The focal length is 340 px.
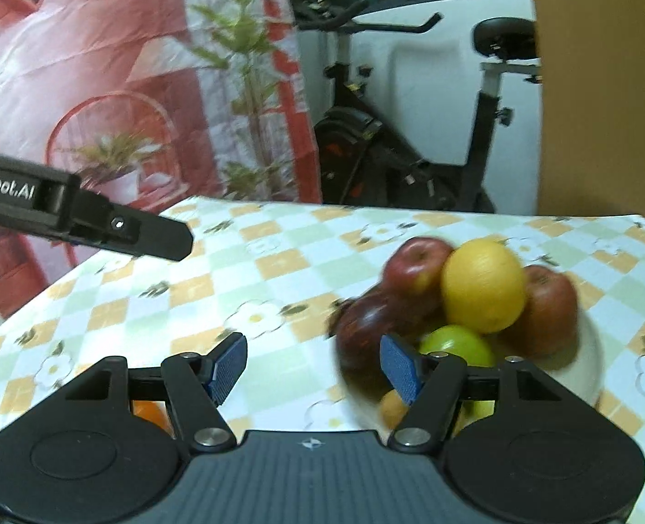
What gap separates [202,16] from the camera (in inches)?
31.68

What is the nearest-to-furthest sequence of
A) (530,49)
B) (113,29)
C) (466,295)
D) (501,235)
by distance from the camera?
(466,295)
(501,235)
(530,49)
(113,29)

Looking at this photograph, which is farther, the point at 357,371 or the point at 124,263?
the point at 124,263

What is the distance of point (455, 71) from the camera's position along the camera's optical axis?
3.398ft

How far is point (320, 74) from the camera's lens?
145.5cm

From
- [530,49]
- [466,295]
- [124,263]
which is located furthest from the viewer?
[530,49]

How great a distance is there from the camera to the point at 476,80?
3.245ft

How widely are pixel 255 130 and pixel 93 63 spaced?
22.95 inches

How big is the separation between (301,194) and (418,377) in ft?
3.958

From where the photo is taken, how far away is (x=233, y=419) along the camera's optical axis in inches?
8.31

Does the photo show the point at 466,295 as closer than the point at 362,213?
Yes

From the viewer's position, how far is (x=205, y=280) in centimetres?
37.8

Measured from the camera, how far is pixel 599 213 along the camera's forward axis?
419mm

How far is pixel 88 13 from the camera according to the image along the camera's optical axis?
0.584m

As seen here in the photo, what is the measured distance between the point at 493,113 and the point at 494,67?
0.413 ft

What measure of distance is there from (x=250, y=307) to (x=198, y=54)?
0.909 meters

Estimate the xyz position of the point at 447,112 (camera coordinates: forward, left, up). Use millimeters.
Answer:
(1151, -478, 564)

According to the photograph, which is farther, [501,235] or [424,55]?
[424,55]

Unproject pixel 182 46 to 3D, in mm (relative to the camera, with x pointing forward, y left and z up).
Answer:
(811, 412, 645)

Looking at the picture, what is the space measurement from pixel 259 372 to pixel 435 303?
0.141 metres

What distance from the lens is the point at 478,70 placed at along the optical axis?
96.4 cm

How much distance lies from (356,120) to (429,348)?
1101mm

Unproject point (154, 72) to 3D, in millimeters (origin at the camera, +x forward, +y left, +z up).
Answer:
(790, 481, 548)
